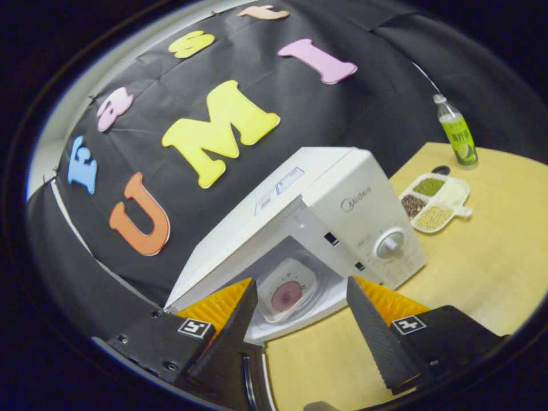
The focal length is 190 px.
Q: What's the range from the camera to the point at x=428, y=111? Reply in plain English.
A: Its depth is about 485 millimeters.
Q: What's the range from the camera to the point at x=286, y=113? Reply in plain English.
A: Approximately 516 millimeters.
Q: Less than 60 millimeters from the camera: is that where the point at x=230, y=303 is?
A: No
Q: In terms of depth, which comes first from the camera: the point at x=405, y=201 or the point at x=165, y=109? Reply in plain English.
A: The point at x=405, y=201, I think.
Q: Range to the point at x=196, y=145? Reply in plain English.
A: Close to 572 millimeters.
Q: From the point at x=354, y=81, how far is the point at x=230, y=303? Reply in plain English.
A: About 749 millimeters apart.
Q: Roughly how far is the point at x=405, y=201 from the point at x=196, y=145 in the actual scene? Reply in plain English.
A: Around 692 millimeters, point to point.
